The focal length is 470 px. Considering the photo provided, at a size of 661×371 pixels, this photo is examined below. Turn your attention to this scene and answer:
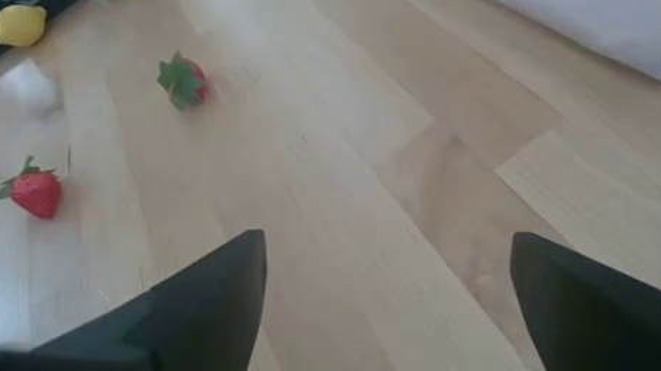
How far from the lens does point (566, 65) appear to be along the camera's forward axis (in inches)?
9.88

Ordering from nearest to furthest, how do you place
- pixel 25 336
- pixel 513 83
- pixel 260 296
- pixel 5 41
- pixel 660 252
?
pixel 260 296 < pixel 660 252 < pixel 513 83 < pixel 25 336 < pixel 5 41

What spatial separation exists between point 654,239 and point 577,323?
0.462 ft

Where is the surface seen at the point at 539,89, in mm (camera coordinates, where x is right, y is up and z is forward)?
(114, 52, 250)

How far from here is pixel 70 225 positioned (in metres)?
0.35

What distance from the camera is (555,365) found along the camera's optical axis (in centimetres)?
8.8

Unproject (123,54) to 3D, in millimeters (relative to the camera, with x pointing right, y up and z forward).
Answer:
(-203, 129, 470)

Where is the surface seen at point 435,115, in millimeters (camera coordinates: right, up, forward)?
(61, 41, 270)

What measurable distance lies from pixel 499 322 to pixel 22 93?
1.753 ft

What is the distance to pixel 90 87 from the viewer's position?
45.9 centimetres

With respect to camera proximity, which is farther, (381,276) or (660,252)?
(381,276)

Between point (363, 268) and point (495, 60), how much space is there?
0.15 metres

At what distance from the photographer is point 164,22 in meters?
0.47

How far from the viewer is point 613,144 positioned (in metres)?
0.22

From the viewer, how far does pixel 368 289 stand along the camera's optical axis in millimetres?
230

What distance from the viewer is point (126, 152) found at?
1.233ft

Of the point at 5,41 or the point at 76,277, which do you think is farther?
the point at 5,41

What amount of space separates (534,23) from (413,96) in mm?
84

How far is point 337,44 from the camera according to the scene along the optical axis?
0.34 meters

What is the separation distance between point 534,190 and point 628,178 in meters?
0.04

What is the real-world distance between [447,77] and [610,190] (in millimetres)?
116

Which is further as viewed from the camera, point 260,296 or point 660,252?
point 660,252

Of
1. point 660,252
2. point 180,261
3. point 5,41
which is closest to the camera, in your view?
point 660,252
